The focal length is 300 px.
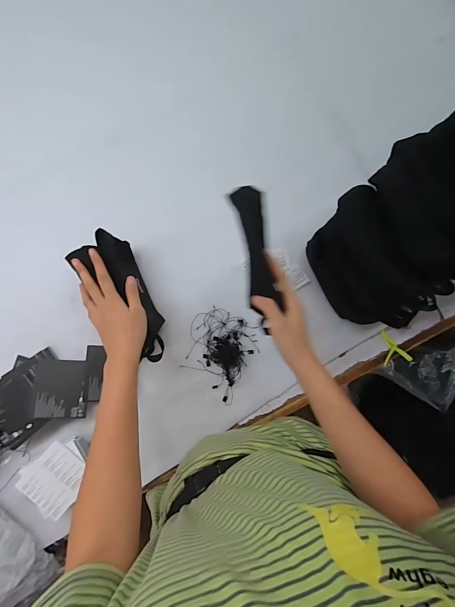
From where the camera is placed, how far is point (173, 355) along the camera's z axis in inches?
21.89

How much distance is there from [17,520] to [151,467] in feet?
0.82

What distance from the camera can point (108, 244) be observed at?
18.93 inches

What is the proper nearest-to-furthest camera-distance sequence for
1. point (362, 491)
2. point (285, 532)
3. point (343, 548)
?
1. point (343, 548)
2. point (285, 532)
3. point (362, 491)

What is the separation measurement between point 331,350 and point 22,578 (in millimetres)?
658

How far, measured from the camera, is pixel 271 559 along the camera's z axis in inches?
8.47

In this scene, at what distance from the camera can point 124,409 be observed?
386 mm

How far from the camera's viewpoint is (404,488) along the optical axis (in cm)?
33.9

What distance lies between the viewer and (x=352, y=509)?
0.24 metres

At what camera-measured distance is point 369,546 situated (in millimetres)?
208

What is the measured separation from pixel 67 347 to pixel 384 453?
530 millimetres

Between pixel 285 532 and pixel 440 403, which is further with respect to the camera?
pixel 440 403

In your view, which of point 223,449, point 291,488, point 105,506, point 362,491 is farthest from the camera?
point 223,449

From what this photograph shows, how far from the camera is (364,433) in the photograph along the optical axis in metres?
0.37

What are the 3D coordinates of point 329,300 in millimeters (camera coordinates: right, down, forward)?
(185, -6, 547)

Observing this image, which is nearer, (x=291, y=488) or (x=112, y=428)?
(x=291, y=488)

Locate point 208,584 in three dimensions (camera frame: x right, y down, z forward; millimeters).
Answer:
(-13, 194, 208)

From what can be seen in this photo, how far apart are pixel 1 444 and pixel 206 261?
47.6 centimetres

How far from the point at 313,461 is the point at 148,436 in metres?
0.31

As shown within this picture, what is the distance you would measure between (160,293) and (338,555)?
45.9cm

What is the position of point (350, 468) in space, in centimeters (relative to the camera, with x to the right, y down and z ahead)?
(14.9, 20.0, 36.7)

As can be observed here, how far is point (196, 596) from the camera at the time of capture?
0.20m

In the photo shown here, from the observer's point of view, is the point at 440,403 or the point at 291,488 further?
the point at 440,403
